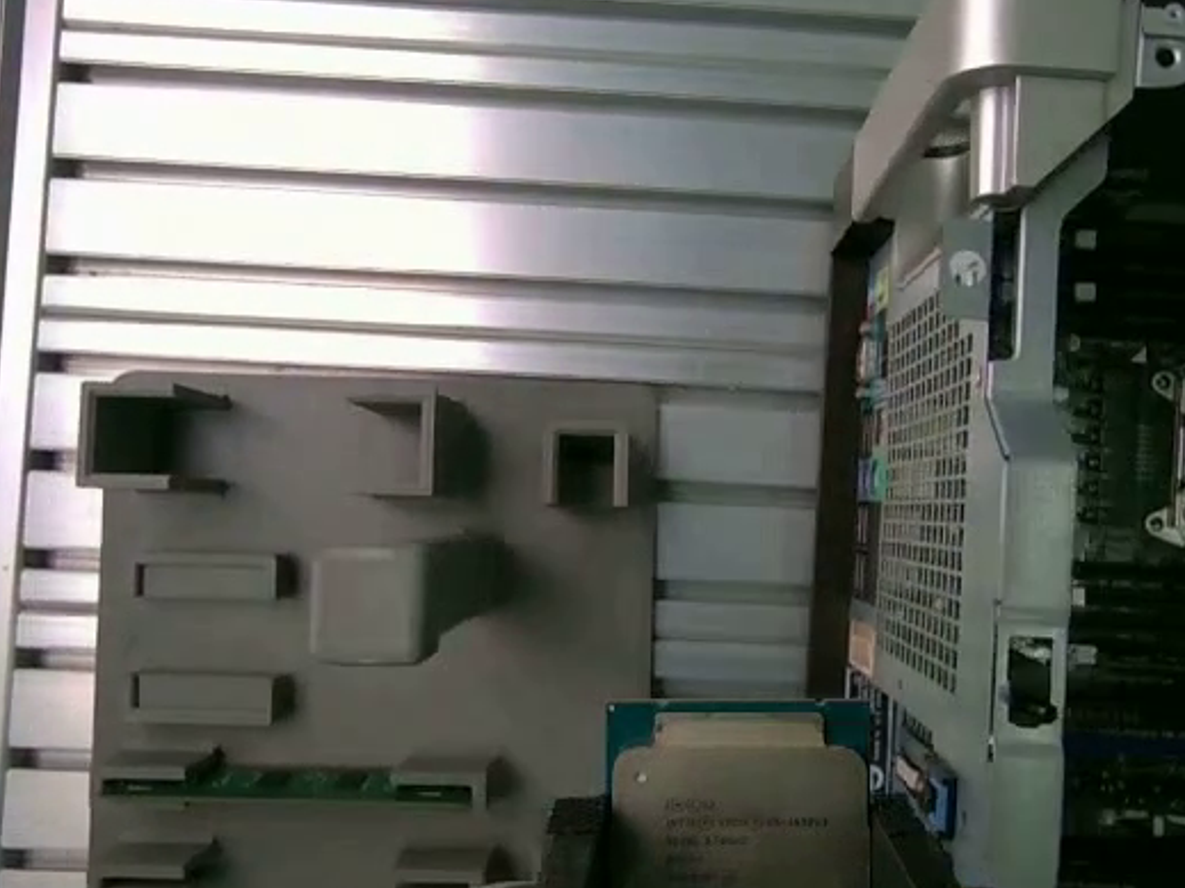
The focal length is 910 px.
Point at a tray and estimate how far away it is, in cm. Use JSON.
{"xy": [368, 654], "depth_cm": 22.0}
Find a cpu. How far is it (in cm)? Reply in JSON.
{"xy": [740, 859], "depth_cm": 14.9}
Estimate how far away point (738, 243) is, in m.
0.373
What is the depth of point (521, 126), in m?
0.372
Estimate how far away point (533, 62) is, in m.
0.373
